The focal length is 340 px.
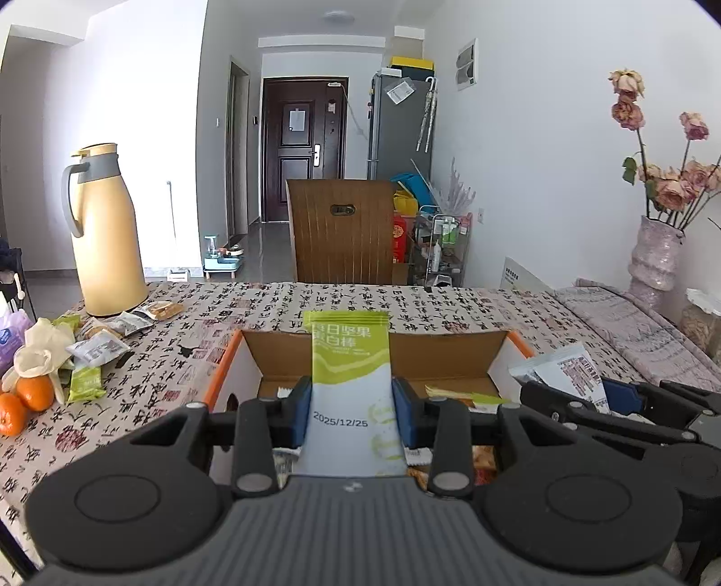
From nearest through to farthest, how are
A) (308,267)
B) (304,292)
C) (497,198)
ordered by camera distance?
1. (304,292)
2. (308,267)
3. (497,198)

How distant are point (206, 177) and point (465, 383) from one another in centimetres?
284.6

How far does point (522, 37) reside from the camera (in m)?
1.095

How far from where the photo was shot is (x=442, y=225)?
1.958 m

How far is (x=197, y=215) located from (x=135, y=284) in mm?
2221

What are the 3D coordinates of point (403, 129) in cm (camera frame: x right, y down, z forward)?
(43.6, -152.6, 269.0)

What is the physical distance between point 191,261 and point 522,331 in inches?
106.35

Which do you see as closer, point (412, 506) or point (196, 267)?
point (412, 506)

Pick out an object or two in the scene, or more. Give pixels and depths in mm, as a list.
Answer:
- green snack bar (349,360): 141 mm
- cardboard box (450,355): 391 mm

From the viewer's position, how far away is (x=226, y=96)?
2.742 metres

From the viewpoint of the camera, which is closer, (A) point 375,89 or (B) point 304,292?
(B) point 304,292

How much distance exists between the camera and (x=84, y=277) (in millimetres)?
463

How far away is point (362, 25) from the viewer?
3.015 meters

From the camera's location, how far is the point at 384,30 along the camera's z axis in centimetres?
310.7

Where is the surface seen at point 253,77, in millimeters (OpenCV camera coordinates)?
(-1274, -2815, 3426)

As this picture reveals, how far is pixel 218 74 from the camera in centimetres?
237.4

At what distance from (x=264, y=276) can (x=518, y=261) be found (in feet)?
6.496

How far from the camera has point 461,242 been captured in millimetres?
2035
